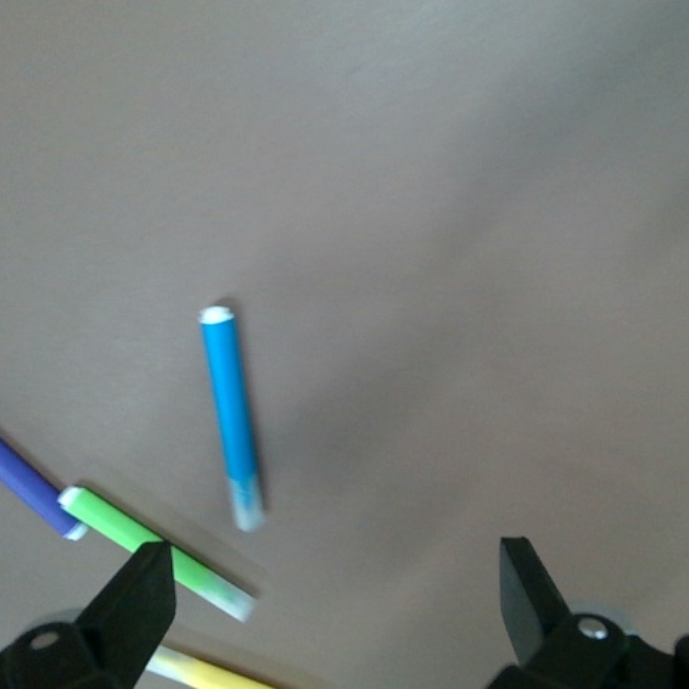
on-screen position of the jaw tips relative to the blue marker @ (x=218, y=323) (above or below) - below
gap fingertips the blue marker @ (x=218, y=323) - 15.3 cm
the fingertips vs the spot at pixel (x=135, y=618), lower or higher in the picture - higher
